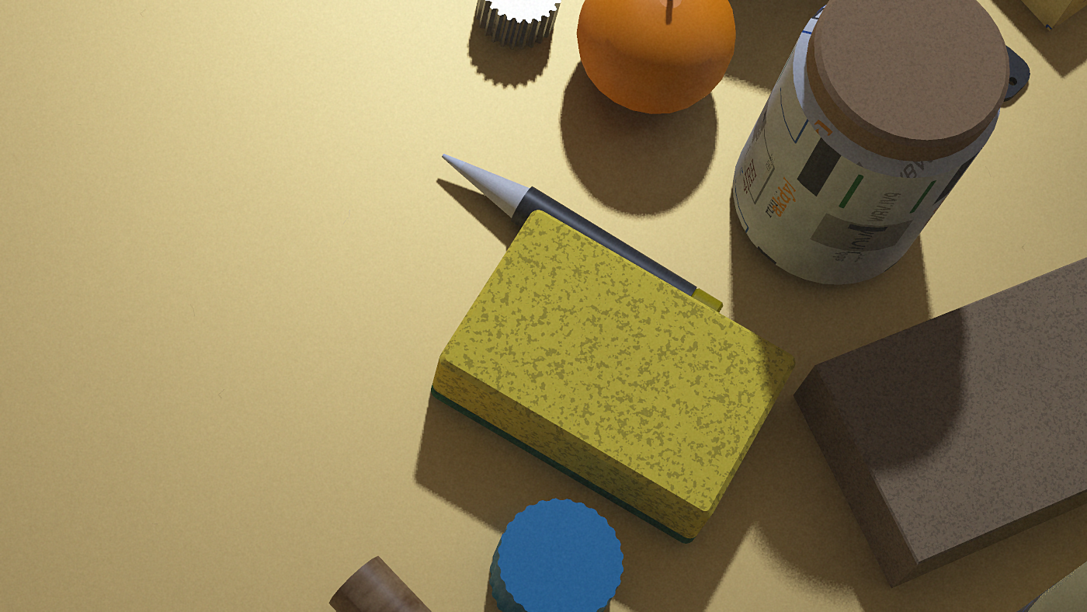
In this picture, how far from the camera is the jar @ x=869, y=133, in inches? Digits only. 29.8
Camera distance of the sponge @ x=611, y=376, in inches? Digits only. 31.6
Which of the cap @ x=556, y=560 or the surface at x=776, y=64 is the shorter distance from the camera? cap @ x=556, y=560
What's the range from the camera to the surface at x=962, y=165, in inches? Digits only. 30.7
what depth is the surface at x=408, y=259 at
[inches] Digits only. 33.4
From where this photo was taken, how far away is the surface at x=495, y=285, in inches? Digits only. 31.9
Estimate how far from the lens the surface at x=122, y=568 is. [inches] Digits only. 31.0
